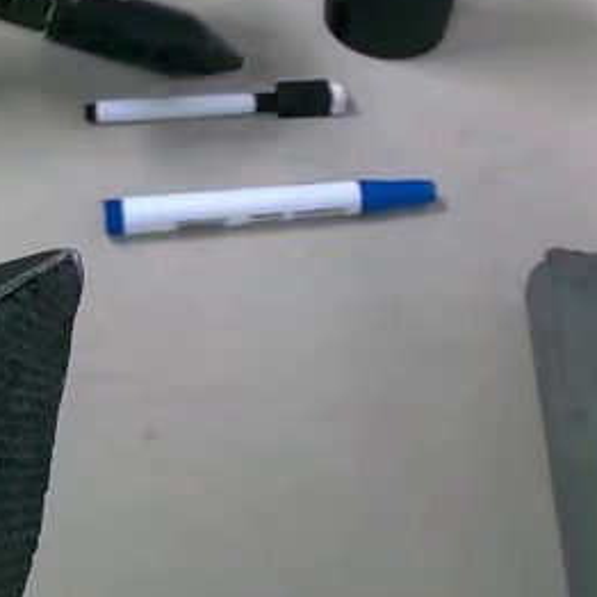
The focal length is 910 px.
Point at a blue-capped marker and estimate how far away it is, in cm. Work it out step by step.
Pixel: (135, 215)
Opposite edges: (105, 218), (437, 193)
Size in the image = sqrt((437 - 105)**2 + (218 - 193)**2) = 333 px
True size ~ 12.6 cm
Distance from the camera = focal length * true size / size in the image = 910 * 12.6 / 333 = 34.4 cm
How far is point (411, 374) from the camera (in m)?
0.296
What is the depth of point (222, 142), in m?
0.375
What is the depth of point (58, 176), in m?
0.352
